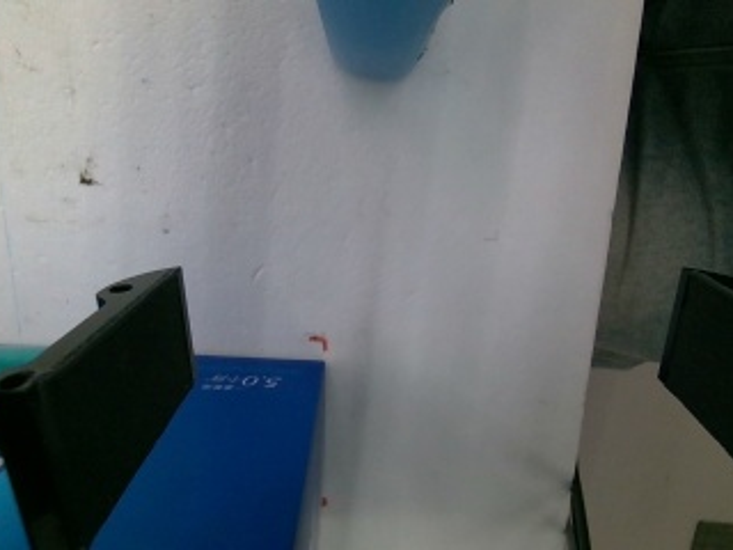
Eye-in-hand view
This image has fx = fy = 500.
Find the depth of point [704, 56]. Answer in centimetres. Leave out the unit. 31.1
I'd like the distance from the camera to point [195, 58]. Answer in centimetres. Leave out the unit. 22.6
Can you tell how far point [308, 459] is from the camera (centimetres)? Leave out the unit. 18.0
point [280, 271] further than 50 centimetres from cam No.
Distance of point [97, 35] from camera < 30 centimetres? Yes.
